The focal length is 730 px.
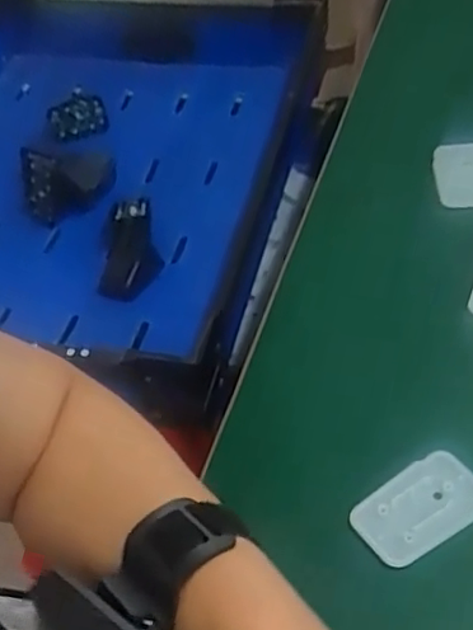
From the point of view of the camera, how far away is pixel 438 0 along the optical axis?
813 millimetres

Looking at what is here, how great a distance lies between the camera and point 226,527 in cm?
28.2

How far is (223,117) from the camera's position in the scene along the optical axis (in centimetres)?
95.5

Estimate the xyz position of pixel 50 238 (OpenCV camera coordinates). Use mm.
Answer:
(-199, -74, 849)

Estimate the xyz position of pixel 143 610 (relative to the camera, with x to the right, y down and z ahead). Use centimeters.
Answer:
(-3.6, 11.4, 27.0)

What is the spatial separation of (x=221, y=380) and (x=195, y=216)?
1.016 feet

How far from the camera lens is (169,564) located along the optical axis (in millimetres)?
272

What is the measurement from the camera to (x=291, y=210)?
3.036 ft

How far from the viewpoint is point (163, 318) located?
0.738m

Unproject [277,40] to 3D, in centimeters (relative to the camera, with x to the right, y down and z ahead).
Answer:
(5.5, -32.1, 98.4)

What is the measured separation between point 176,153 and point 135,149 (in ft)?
0.163

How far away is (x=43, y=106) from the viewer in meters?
0.976

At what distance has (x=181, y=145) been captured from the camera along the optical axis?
3.094 ft

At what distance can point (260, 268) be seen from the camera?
33.79 inches
